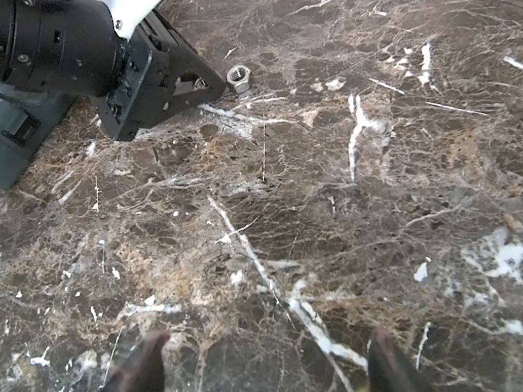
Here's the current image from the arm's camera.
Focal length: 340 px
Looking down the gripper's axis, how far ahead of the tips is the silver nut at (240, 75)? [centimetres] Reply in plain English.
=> Measured along the approach axis, the fingertips are short of the silver nut at (240, 75) by 24.4 cm.
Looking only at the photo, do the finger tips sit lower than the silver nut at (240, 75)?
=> Yes.
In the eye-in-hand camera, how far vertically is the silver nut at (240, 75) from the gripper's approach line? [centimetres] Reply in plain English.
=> From the hand camera's perspective, the silver nut at (240, 75) is offset from the gripper centerline by 1.5 cm up.
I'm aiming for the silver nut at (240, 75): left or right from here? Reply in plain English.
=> In the photo, the silver nut at (240, 75) is found to the left of the gripper.
